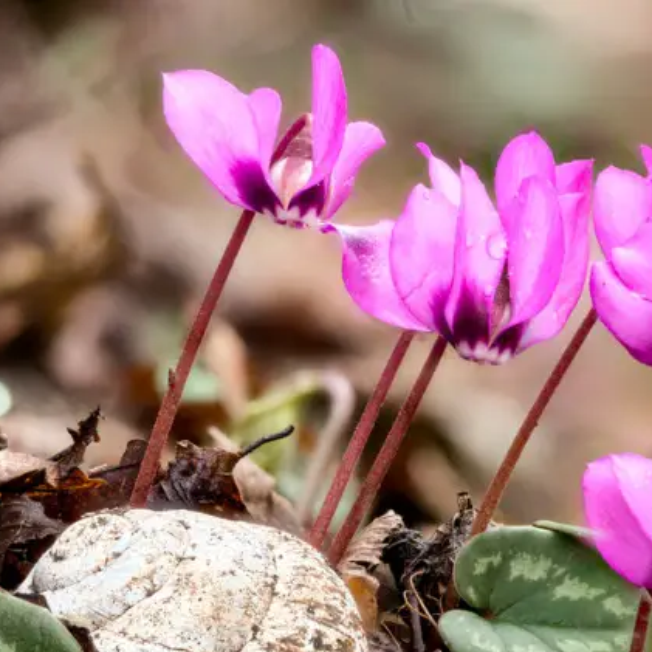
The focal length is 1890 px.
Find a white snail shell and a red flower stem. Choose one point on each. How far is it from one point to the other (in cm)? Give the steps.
White snail shell: at (220, 640), depth: about 19.1 cm
Red flower stem: at (197, 341), depth: about 21.2 cm
Difference in the image plane: about 3.2 cm
Depth difference = 21.2 - 19.1 = 2.1 cm
Straight-line distance = sqrt(difference in the image plane^2 + depth difference^2) = sqrt(3.2^2 + 2.1^2) = 3.8 cm
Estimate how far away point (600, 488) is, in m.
0.194
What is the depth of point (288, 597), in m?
0.197
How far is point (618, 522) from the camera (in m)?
0.193
